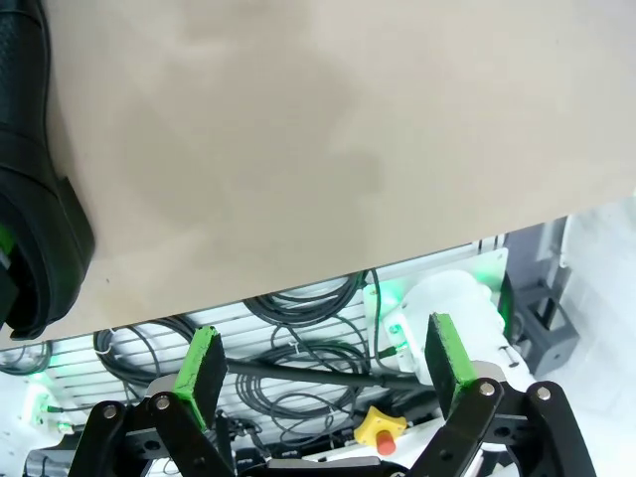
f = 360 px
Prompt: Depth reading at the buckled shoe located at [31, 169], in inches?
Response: It's 6.4 inches away.

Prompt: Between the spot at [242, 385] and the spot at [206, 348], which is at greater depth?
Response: The spot at [242, 385], it's more distant.

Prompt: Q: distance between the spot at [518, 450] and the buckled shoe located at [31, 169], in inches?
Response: That's roughly 10.6 inches.

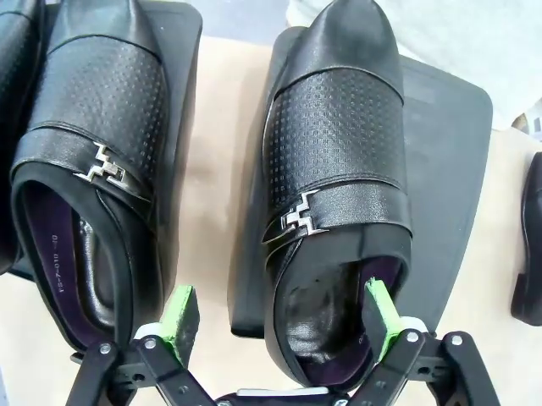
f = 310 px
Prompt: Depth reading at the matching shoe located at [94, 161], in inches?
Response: It's 5.4 inches away.

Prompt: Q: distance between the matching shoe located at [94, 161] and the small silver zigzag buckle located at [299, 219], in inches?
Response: That's roughly 4.3 inches.

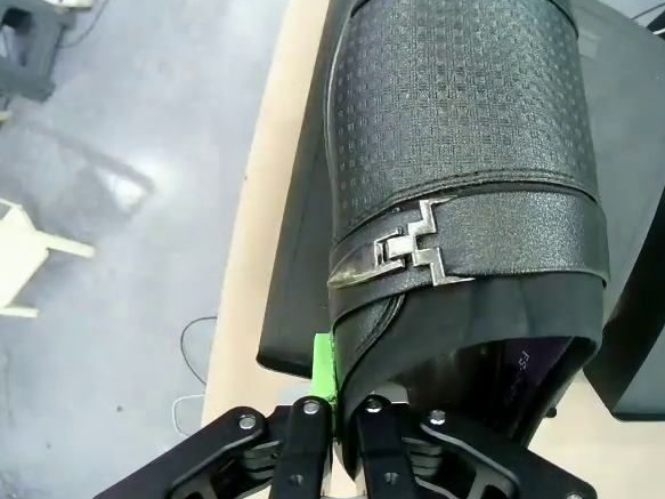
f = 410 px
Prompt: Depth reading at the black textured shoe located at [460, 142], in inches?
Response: It's 3.8 inches away.

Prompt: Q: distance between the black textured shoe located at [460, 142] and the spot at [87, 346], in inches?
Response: That's roughly 58.7 inches.

